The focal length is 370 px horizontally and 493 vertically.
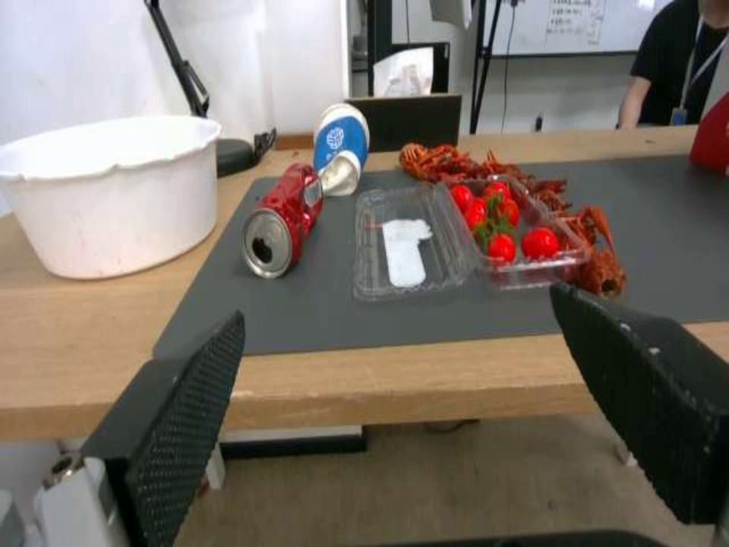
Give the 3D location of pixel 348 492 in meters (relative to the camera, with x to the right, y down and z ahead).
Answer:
(-0.039, 0.473, 1.086)

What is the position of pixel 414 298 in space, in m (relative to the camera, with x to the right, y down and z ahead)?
(0.046, 0.014, 0.331)

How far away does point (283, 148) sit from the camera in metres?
0.80

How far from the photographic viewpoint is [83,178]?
32.9 centimetres

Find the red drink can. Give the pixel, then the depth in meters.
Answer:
(283, 220), 0.351 meters

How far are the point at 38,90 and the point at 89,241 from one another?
674 mm

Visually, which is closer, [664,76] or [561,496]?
[561,496]

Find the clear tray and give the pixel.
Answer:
[456,245]

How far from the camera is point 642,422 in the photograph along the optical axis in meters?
0.08

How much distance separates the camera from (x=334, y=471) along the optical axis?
1.15 m

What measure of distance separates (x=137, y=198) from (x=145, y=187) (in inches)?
0.45

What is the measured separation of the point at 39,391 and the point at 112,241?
0.14m

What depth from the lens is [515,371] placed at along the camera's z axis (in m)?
0.26

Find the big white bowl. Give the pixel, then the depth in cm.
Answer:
(105, 189), 33.9 cm

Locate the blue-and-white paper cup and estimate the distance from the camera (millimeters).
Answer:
(340, 150), 556 millimeters

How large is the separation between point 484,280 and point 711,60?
2.06 m

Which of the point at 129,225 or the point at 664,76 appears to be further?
the point at 664,76

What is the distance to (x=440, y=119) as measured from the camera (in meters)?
0.73

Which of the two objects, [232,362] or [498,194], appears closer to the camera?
[232,362]

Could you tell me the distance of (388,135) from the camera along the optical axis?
2.419ft

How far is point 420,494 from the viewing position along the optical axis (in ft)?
3.53
